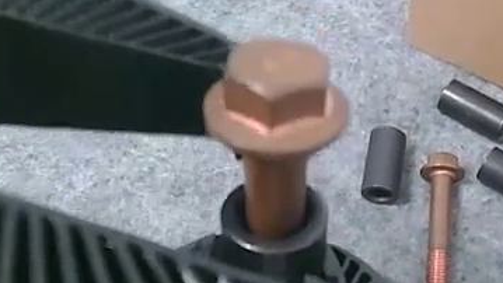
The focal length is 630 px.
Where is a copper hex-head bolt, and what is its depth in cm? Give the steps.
Location: (269, 118)
Endpoints: (236, 152), (347, 104)
Apparent span = √((347 − 236)² + (152 − 104)²) = 121 px
True span ≈ 1.7 cm
Depth = focal length × true span ÷ apparent span = 630 × 1.7 ÷ 121 = 8.9 cm
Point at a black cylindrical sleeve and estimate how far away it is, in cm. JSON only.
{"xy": [273, 259], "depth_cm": 10.4}
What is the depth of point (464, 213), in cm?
29.6
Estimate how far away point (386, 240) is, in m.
0.292
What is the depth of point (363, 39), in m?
0.354
